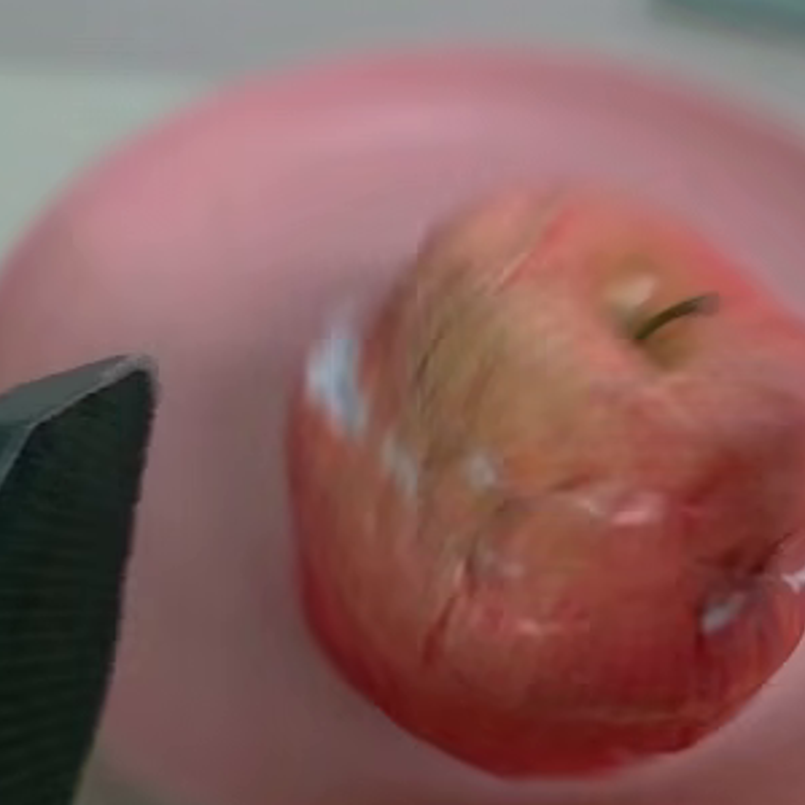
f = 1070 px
What's nearer the camera in this picture, the pink-red apple at pixel (566, 472) or the pink plate at pixel (232, 270)?
(A) the pink plate
(B) the pink-red apple
=> B
In the real world, how wide is the pink-red apple at pixel (566, 472)?
(A) 12.1 centimeters
(B) 4.4 centimeters
(C) 7.3 centimeters
=> C
distance from the pink-red apple at pixel (566, 472) to the pink plate at pixel (232, 270)?
(A) 6.0 centimeters
(B) 13.1 centimeters
(C) 1.3 centimeters
(D) 2.8 centimeters
=> B
